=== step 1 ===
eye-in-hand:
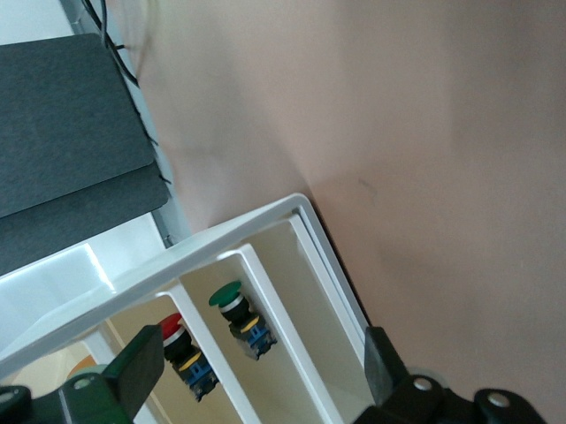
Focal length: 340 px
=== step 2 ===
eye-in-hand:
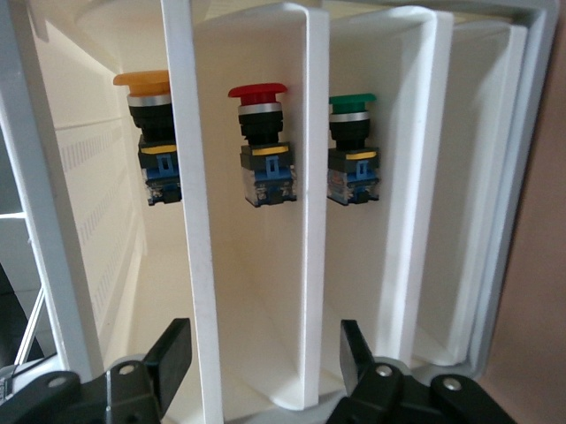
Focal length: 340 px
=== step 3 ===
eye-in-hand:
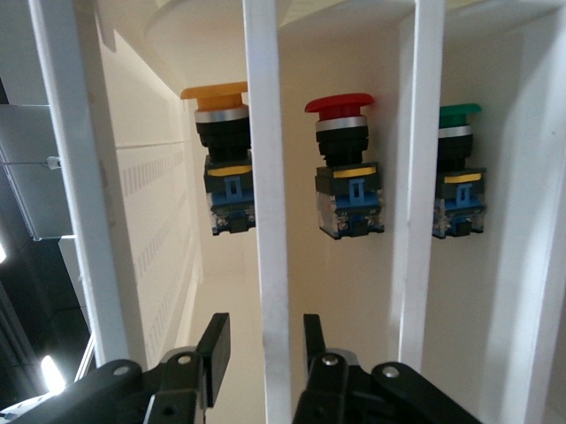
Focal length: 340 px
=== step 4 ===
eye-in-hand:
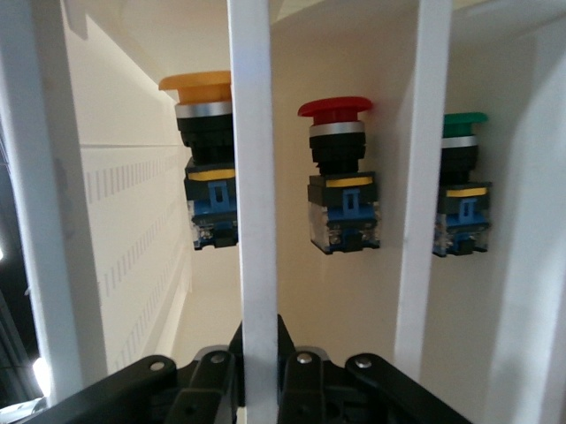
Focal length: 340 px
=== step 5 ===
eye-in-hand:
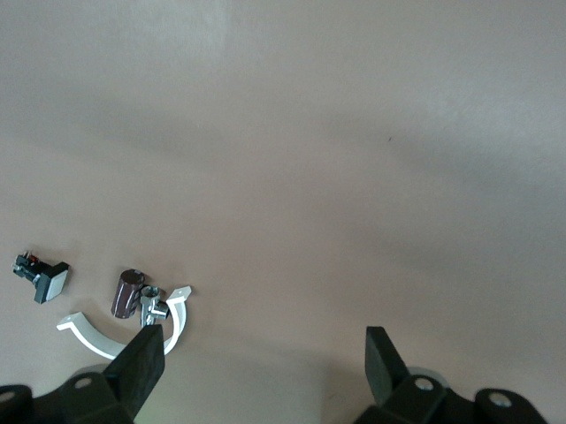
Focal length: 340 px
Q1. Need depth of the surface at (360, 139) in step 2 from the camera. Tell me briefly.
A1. Roughly 9.6 in.

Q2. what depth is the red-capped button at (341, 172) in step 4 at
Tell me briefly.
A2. About 6.8 in.

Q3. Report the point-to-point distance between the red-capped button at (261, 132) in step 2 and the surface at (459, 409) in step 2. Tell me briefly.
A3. ~7.0 in

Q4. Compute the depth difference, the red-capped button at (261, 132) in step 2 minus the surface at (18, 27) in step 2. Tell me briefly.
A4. The red-capped button at (261, 132) in step 2 sits 3.5 in further back.

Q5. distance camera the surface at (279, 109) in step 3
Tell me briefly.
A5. 4.9 in or so.

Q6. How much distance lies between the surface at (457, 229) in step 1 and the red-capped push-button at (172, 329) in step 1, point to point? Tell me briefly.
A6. The distance is about 10.1 in.

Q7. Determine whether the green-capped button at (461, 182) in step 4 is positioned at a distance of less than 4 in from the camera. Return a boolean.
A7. False

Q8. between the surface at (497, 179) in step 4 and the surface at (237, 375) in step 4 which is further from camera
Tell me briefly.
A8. The surface at (497, 179) in step 4 is further.

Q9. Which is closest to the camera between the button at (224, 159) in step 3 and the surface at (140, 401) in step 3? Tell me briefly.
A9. The surface at (140, 401) in step 3 is closer to the camera.

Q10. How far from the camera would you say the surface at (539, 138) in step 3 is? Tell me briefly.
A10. Maybe 6.4 in.

